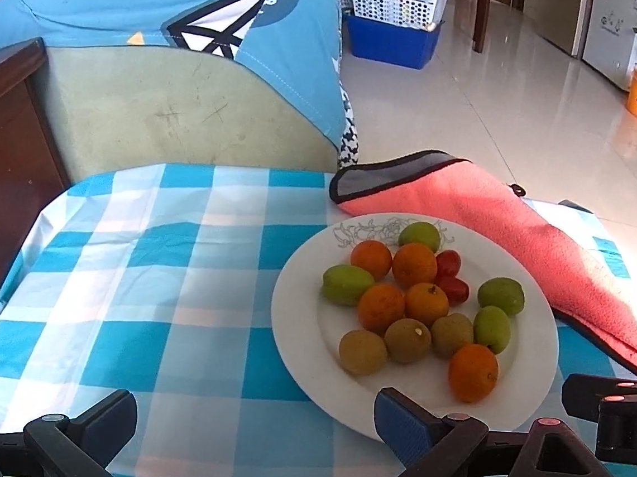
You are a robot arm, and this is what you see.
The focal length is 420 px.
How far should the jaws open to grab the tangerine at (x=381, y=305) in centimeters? I'd put it at 3.4 cm.
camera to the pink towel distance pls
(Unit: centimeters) Somewhere near 34.5 cm.
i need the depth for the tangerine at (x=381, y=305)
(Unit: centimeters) It's about 25.0 cm away.
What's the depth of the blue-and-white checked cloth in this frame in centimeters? The blue-and-white checked cloth sits about 32.6 cm away.
